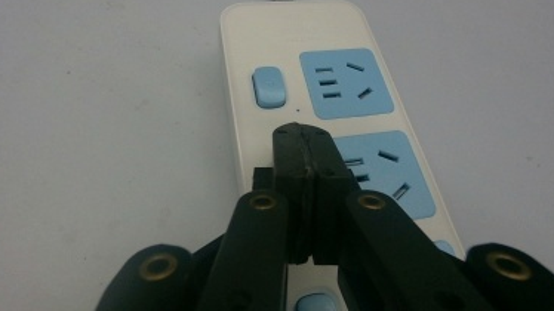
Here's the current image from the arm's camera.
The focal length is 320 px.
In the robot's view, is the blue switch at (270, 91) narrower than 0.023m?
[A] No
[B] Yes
[B]
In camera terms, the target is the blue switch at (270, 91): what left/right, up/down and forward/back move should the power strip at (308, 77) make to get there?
Left by 0.016m, down by 0.006m, back by 0.008m
